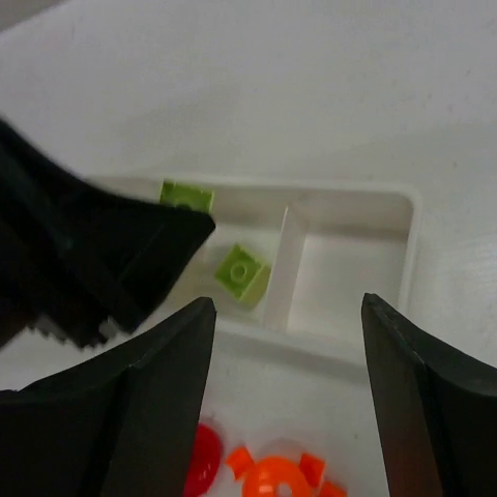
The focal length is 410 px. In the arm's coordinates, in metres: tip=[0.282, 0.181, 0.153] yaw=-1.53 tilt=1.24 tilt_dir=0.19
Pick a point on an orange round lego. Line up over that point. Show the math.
Orange round lego: pixel (273, 473)
Where the gripper would land: (378, 343)
Error right in the image ~ -0.067 m
Error up in the image ~ -0.077 m
Image right, in the arm's axes = (cos(yaw), sin(yaw)) = (cos(-1.53), sin(-1.53)) = (0.041, -0.999)
Image up, in the arm's axes = (-sin(yaw), cos(yaw)) = (0.999, 0.041)
Move = error right * image right + error up * image up = -0.067 * (0.041, -0.999) + (-0.077) * (0.999, 0.041) = (-0.080, 0.064) m
Goal = tip + move = (0.282, 0.181) + (-0.080, 0.064) = (0.202, 0.245) m
Distance to move = sqrt((-0.080)**2 + 0.064**2) = 0.102 m
Already lined up (within 0.02 m)? 0.102 >= 0.02, so no
